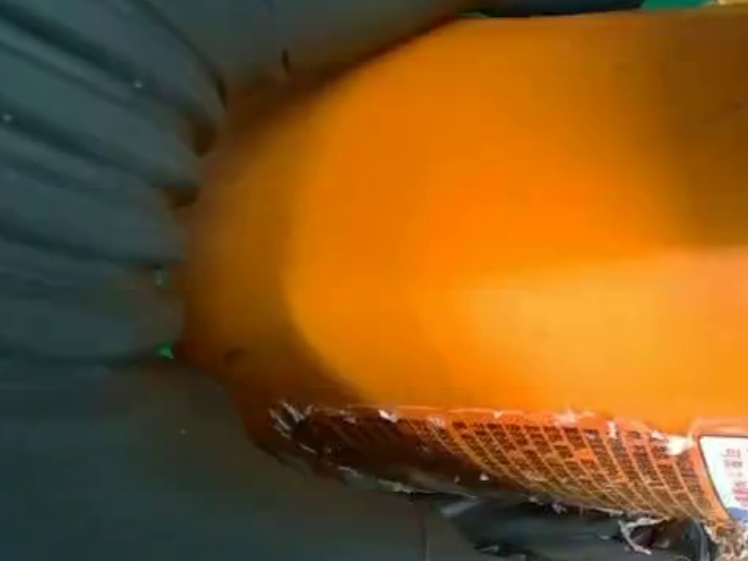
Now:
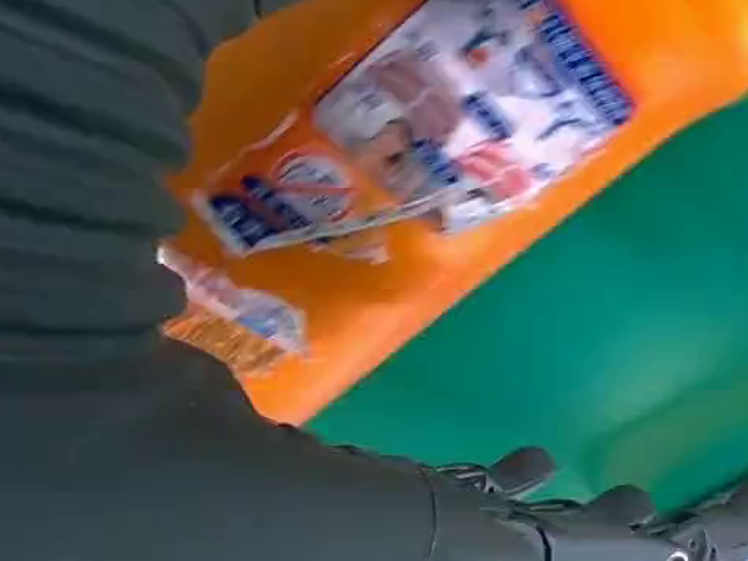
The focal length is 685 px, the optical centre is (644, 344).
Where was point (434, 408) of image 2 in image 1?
out of view
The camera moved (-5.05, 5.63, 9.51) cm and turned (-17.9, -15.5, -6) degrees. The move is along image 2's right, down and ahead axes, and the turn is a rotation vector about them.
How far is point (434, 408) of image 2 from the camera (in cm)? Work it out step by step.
Same point in image 1: out of view, so can't triangulate
Estimated depth ≈ 31.3 cm
